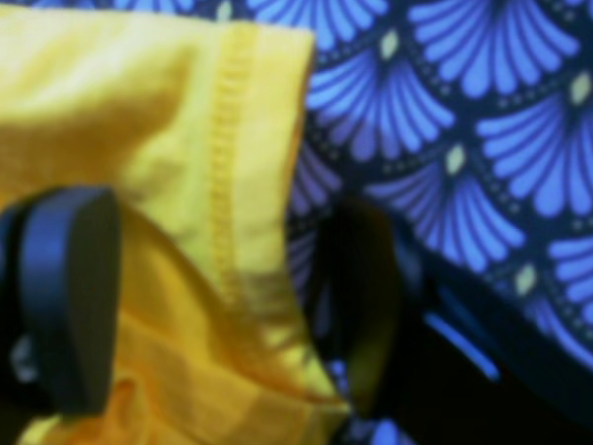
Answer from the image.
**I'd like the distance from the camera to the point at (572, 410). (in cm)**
6.2 centimeters.

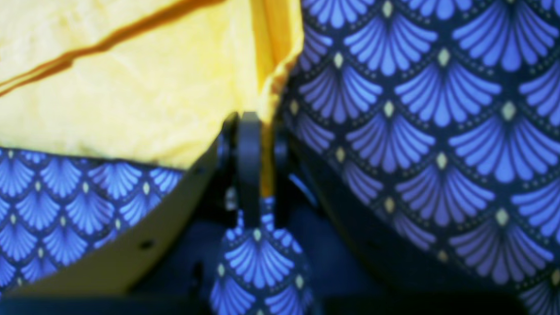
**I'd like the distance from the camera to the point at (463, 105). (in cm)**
10.8 centimeters.

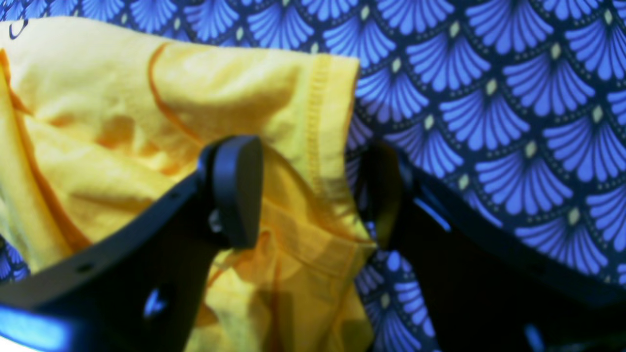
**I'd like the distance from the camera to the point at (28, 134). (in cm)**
10.2 centimeters.

